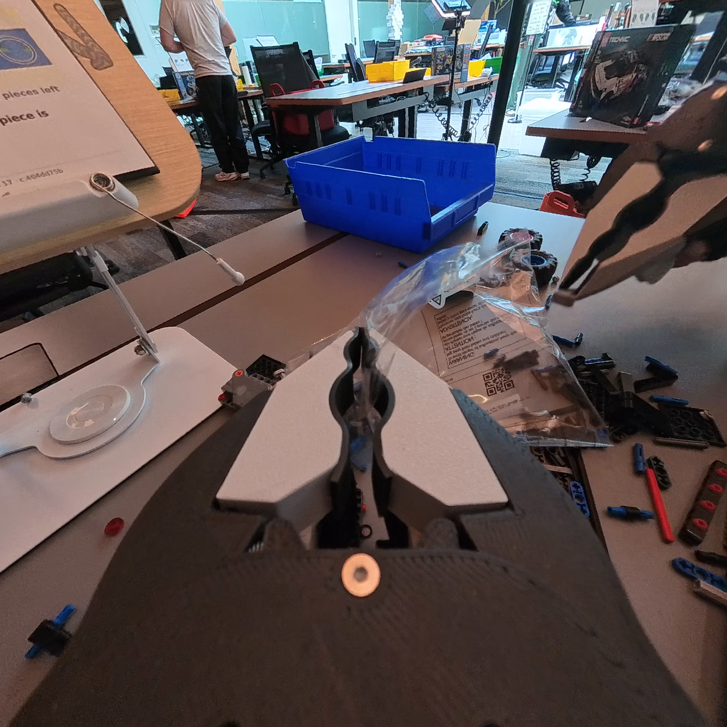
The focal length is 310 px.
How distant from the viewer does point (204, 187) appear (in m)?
3.443

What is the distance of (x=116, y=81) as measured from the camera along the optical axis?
207 millimetres

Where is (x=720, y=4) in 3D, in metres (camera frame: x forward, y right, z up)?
(1.510, 1.767, 1.778)

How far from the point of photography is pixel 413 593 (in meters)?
0.047

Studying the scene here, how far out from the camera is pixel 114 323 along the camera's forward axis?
1.285ft

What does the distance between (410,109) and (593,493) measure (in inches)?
134.12

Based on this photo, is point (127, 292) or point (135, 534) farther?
point (127, 292)

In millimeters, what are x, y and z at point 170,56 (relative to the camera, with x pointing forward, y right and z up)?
(3350, -2115, 3366)

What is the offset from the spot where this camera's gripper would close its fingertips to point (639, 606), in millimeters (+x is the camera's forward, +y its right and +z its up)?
(14, 149, -147)

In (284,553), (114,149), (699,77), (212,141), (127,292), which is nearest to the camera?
(284,553)

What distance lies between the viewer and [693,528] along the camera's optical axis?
182 millimetres

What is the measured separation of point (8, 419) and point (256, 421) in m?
0.361

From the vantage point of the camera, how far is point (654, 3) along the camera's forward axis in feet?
4.410

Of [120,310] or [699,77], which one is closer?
[120,310]

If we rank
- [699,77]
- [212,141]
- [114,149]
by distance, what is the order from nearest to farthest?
[114,149], [699,77], [212,141]

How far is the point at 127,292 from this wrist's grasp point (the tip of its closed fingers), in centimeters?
45.8

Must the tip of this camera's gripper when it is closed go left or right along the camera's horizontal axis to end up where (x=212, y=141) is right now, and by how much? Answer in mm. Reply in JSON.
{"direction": "left", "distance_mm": 1618}

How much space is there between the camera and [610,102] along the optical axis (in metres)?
1.230

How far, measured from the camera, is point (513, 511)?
0.062m

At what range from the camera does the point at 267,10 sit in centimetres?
485.7

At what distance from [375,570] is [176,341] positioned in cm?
37.2

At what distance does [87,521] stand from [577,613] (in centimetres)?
29.4

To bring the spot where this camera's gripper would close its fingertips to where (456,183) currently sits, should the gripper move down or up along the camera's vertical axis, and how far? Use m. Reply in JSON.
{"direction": "up", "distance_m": 0.309}

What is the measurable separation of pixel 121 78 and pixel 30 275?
1223mm

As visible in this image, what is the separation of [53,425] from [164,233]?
1.825m

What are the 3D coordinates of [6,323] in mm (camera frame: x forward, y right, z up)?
(1616, -1891, 214)
